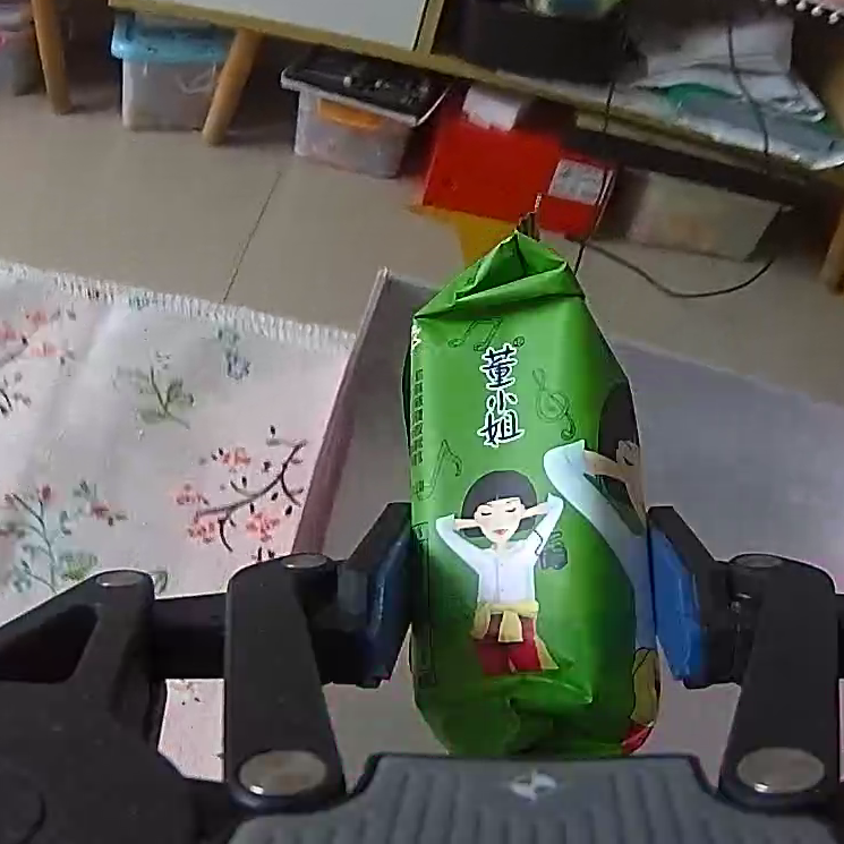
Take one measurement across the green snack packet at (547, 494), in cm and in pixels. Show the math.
Actual size ≈ 3.7 cm
Edge pixels: (411, 499), (641, 492)
Apparent size = √((641 - 411)² + (499 - 492)²) = 230 px
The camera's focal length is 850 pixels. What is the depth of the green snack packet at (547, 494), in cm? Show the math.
Distance from the camera = focal length · actual size / apparent size = 850 · 3.7 / 230 = 13.7 cm
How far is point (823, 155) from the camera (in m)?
0.960
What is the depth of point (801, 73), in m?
1.066
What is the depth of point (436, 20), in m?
0.888
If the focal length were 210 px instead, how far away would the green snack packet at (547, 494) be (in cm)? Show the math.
Distance from the camera = focal length · actual size / apparent size = 210 · 3.7 / 230 = 3.4 cm
